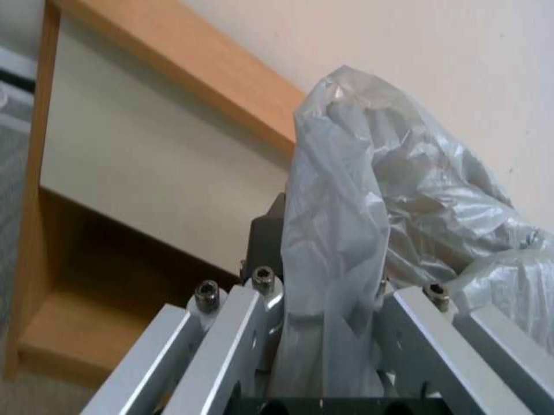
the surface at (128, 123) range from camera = 29cm
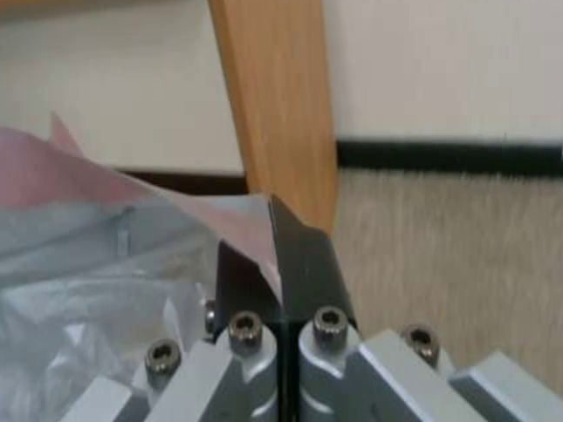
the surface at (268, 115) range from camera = 42cm
